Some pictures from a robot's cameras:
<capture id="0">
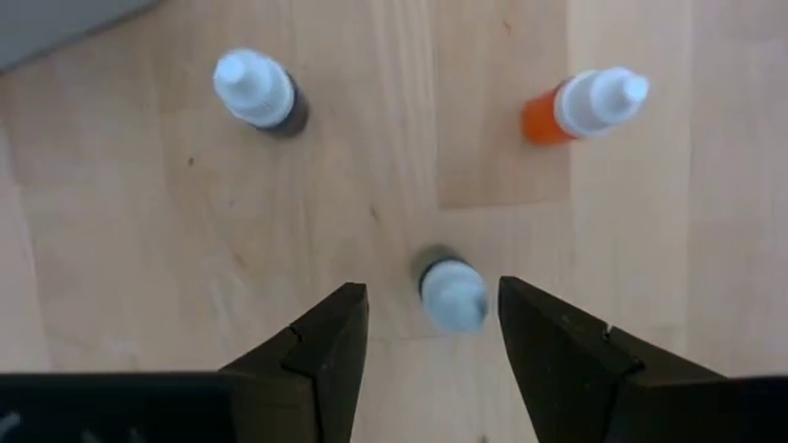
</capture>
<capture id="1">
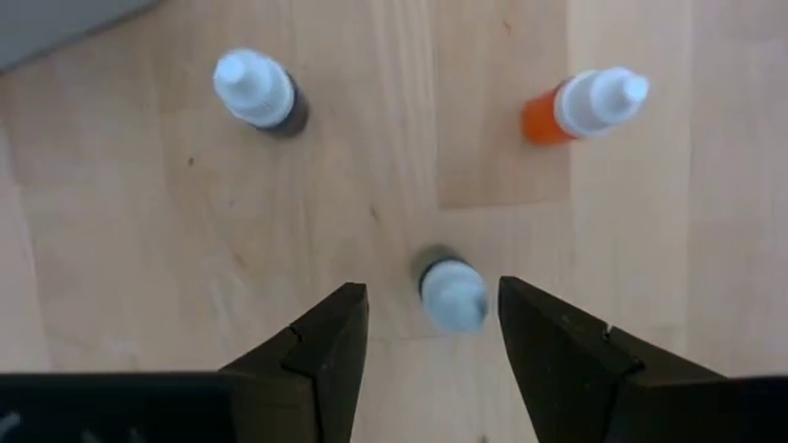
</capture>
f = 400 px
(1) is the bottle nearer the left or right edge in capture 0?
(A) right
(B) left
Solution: (B)
